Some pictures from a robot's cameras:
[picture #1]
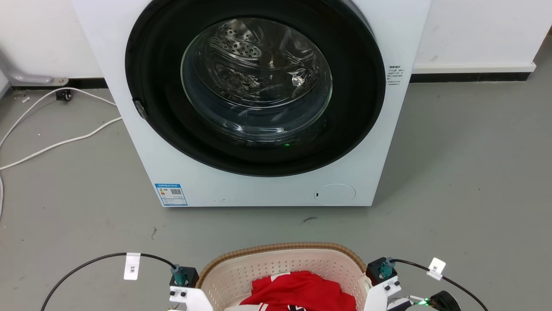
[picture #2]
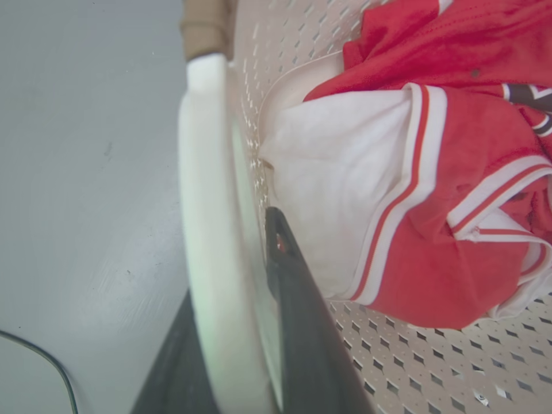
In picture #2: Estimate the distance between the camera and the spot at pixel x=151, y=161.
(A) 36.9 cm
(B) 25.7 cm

(A)

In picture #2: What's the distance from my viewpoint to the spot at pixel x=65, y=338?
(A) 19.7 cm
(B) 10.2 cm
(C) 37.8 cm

(C)

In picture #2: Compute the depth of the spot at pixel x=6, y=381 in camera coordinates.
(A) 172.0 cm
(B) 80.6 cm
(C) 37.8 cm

(C)

